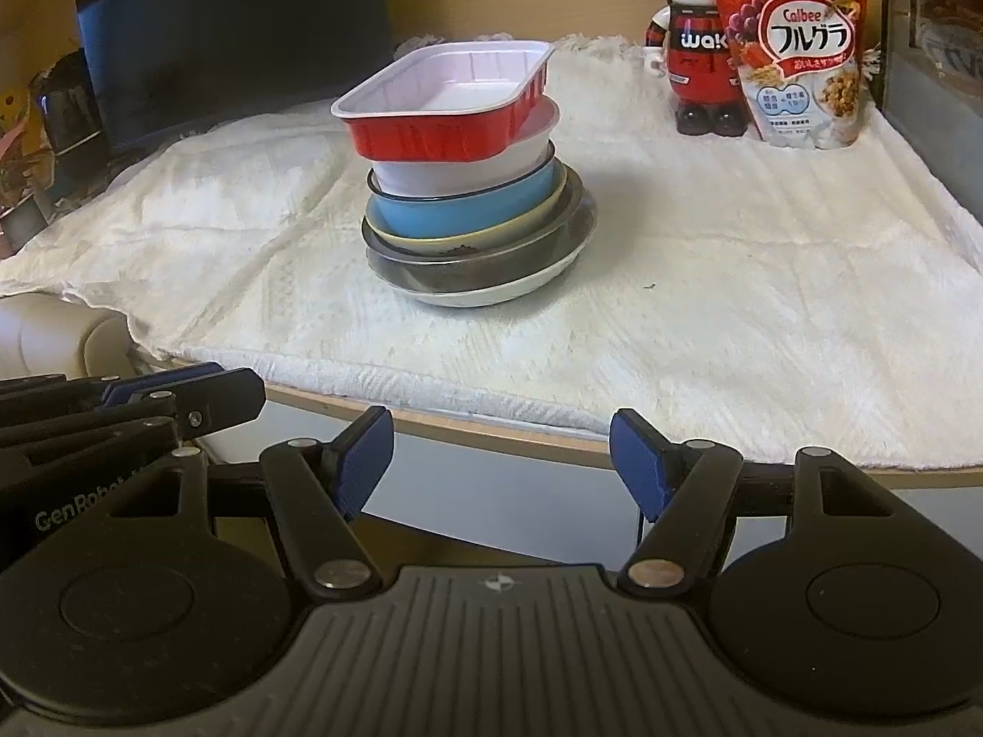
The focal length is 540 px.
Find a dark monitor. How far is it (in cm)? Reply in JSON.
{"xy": [245, 1], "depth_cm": 64.2}
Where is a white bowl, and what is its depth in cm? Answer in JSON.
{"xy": [399, 178], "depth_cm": 33.6}
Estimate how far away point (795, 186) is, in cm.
46.1
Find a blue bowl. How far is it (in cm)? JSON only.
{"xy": [411, 217], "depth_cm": 35.1}
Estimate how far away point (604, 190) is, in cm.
50.8
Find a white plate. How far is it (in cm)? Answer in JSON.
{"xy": [494, 294], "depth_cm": 36.6}
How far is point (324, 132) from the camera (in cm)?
67.6
